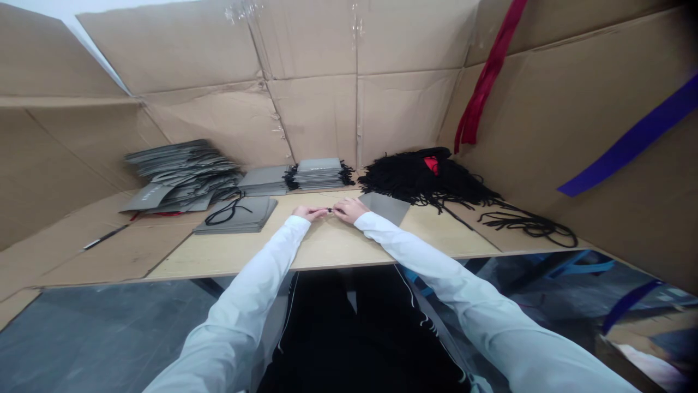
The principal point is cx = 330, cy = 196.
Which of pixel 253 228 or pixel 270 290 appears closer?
pixel 270 290

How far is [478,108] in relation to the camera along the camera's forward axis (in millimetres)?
475

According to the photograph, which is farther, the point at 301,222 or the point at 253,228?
the point at 253,228

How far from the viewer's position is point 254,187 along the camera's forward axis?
61.7 centimetres

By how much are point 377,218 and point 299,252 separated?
194 mm

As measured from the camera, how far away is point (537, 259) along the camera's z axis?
940 mm

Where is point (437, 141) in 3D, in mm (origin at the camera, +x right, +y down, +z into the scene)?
(444, -303, 717)

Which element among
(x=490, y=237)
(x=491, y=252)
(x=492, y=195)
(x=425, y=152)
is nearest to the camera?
(x=491, y=252)

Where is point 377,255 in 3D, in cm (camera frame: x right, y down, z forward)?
(9.3, 15.7, 34.5)

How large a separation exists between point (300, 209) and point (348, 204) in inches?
4.54

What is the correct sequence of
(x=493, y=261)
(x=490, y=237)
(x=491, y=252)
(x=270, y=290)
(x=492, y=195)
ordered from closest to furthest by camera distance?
(x=270, y=290) < (x=491, y=252) < (x=490, y=237) < (x=492, y=195) < (x=493, y=261)

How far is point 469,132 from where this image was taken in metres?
0.52

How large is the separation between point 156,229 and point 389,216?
2.054ft

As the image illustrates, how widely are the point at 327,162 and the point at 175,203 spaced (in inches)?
21.99

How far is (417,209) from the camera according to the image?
0.48 meters

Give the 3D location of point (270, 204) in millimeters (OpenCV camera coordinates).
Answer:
(-192, 36, 553)

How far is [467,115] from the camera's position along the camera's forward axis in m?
0.50

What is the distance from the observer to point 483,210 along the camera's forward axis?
44.9cm

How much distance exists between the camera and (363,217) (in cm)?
38.3

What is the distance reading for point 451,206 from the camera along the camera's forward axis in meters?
0.48

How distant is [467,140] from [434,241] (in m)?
0.44

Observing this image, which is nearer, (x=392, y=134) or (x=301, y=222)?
(x=301, y=222)

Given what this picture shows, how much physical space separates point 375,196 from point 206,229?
1.601 feet
